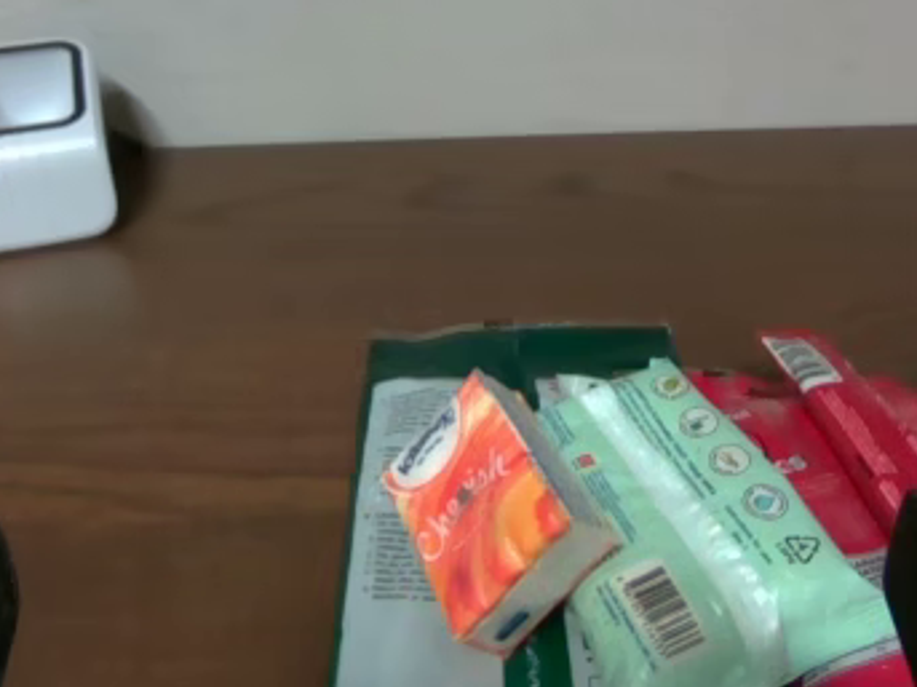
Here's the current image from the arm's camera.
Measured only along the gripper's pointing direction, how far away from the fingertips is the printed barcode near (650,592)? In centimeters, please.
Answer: Around 11.3 centimeters forward.
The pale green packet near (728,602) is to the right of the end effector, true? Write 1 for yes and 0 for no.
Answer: 1
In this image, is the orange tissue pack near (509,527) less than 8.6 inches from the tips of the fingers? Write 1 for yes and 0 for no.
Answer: 1
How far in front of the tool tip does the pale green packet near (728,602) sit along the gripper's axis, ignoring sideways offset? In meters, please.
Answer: It's 0.108 meters.
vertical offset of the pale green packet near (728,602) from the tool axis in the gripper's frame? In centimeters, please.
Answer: The TCP, moving up or down in the gripper's frame to center on the pale green packet near (728,602), needs to go 11.3 centimeters down.
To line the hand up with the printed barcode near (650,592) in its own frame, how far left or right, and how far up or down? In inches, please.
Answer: The sideways and vertical offset from the gripper's axis to the printed barcode near (650,592) is 2.4 inches to the right and 4.5 inches down.
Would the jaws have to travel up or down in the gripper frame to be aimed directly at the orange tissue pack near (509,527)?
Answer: To aim directly at the orange tissue pack near (509,527), the end effector must shift, in its own frame, down.
